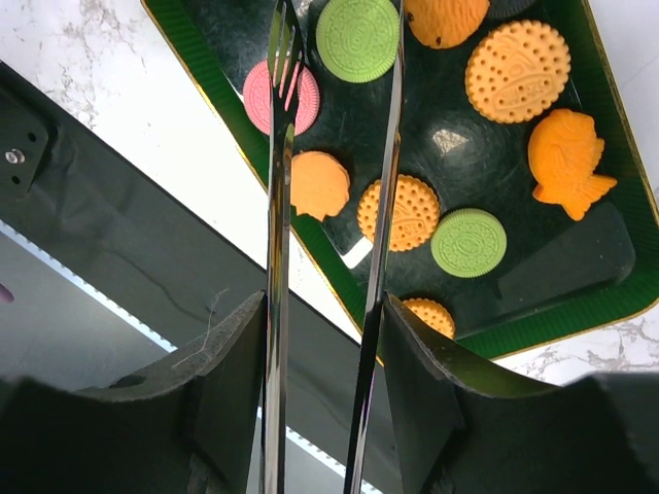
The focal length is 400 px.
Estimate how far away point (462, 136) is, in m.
0.23
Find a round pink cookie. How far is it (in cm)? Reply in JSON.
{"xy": [257, 82], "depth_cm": 22.8}
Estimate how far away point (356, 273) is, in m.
0.28
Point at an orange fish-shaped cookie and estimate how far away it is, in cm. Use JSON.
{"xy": [566, 148], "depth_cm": 20.2}
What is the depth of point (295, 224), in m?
0.25
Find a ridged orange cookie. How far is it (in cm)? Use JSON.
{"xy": [518, 69], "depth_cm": 19.7}
